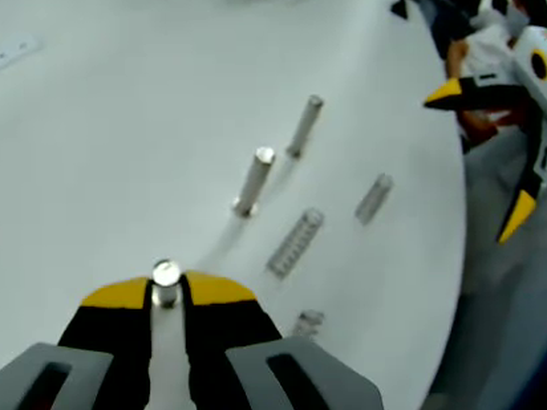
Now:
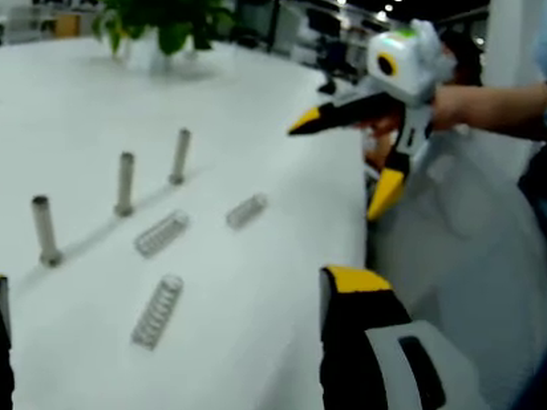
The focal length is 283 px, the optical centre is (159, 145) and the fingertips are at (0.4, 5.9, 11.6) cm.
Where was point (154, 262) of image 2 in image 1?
[289, 283]
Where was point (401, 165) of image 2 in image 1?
[534, 189]
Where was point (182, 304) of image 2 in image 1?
[328, 342]
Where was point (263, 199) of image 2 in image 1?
[388, 181]
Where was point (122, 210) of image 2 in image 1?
[245, 209]
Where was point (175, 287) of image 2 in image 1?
[317, 323]
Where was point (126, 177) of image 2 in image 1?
[257, 177]
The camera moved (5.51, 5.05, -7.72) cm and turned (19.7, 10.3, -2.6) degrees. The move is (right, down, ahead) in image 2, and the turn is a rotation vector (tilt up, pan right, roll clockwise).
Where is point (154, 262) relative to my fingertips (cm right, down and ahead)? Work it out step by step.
In image 1: (289, 283)
Lens distortion: too large to triangulate
Estimated depth ≈ 19.9 cm
Right of the camera ≈ -0.4 cm
Down from the camera ≈ 8.7 cm
From the fingertips = (right, down, depth) − fingertips = (-0.4, 8.7, 19.9) − (0.4, 5.9, 11.6) = (-0.8, 2.8, 8.3) cm
Would the fingertips close on that exact spot? no
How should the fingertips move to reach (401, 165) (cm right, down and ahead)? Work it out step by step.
In image 1: (534, 189)
Lens distortion: too large to triangulate
Estimated depth ≈ 18.3 cm
Right of the camera ≈ 21.6 cm
Down from the camera ≈ 1.7 cm
From the fingertips = (right, down, depth) − fingertips = (21.6, 1.7, 18.3) − (0.4, 5.9, 11.6) = (21.2, -4.2, 6.7) cm
Would the fingertips close on that exact spot? no
